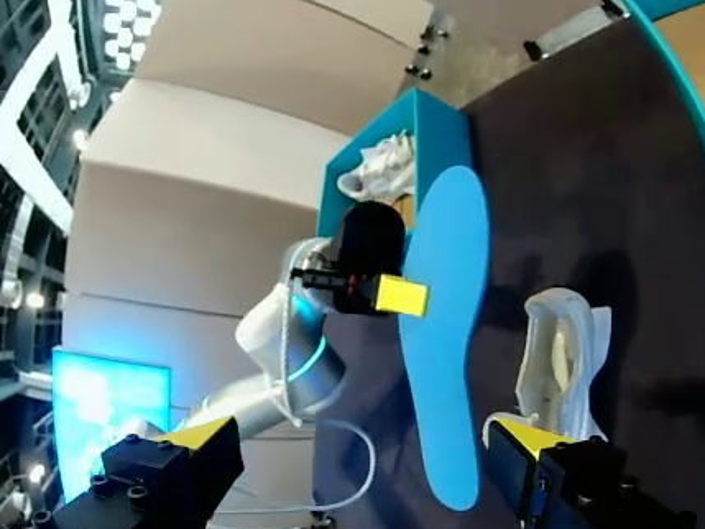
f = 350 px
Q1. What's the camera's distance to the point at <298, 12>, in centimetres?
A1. The depth is 180.8 centimetres.

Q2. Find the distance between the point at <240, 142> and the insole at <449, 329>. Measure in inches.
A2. It comes to 75.4 inches.

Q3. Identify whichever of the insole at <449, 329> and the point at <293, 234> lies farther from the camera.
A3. The point at <293, 234> is the farther one.

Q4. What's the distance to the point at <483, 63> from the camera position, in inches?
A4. Somewhere near 66.3 inches.

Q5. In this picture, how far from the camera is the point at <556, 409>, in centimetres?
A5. Estimated at 30.8 centimetres.

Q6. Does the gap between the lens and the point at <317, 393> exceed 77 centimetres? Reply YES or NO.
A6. NO

